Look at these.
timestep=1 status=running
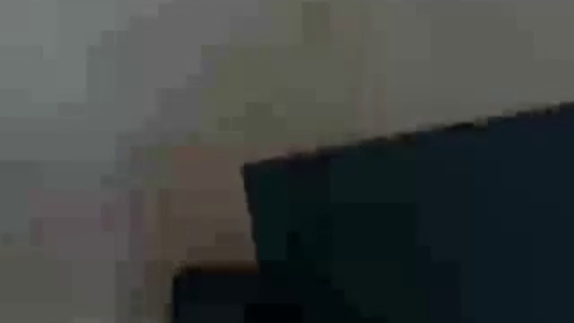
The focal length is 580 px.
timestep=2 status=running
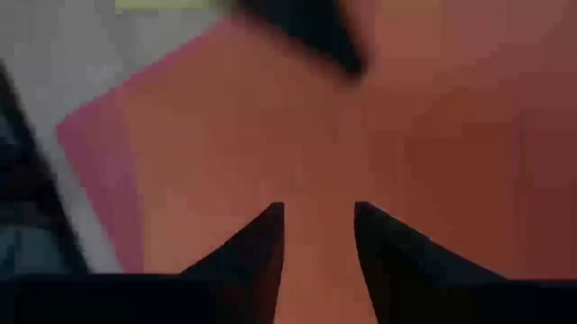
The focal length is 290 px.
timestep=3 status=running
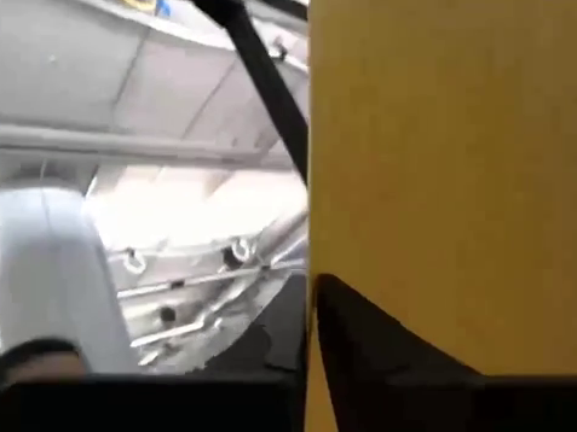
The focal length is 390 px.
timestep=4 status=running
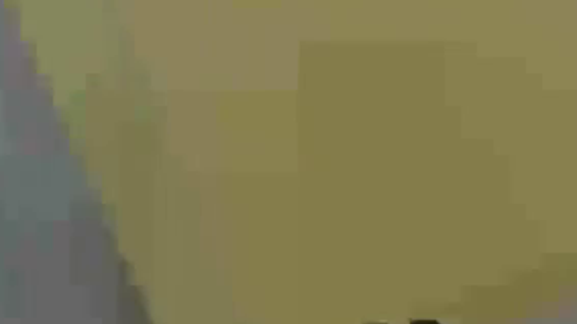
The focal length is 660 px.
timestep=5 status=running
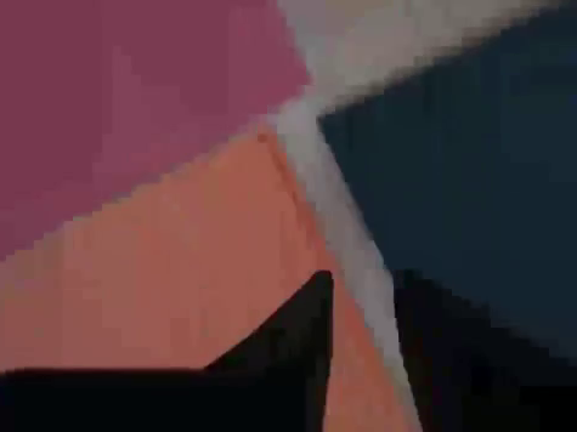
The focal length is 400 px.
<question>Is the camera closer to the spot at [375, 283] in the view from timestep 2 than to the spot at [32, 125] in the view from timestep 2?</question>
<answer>Yes</answer>
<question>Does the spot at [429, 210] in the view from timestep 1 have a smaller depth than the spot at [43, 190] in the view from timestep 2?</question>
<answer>Yes</answer>
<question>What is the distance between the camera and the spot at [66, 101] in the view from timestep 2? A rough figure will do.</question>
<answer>Approx. 12 inches</answer>
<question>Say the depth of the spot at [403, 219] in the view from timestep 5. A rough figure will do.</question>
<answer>Approx. 6 inches</answer>
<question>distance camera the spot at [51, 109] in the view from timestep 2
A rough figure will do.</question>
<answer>Approx. 12 inches</answer>
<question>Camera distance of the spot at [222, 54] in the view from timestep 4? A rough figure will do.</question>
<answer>Approx. 5 inches</answer>
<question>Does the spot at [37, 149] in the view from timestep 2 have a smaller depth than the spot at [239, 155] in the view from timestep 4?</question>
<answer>No</answer>
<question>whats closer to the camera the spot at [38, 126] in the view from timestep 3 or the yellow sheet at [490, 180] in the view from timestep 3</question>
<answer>The yellow sheet at [490, 180] in the view from timestep 3</answer>
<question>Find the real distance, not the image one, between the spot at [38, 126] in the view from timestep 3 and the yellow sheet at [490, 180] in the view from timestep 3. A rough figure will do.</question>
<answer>Approx. 96 inches</answer>
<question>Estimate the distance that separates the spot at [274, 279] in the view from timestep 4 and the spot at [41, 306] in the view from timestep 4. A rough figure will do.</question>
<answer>Approx. 2 inches</answer>
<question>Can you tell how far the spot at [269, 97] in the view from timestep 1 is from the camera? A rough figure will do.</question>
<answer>Approx. 4 inches</answer>
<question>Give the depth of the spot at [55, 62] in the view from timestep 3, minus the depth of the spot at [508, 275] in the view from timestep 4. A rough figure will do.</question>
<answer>65 inches</answer>
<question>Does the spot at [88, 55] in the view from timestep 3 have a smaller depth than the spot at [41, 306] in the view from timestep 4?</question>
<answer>No</answer>
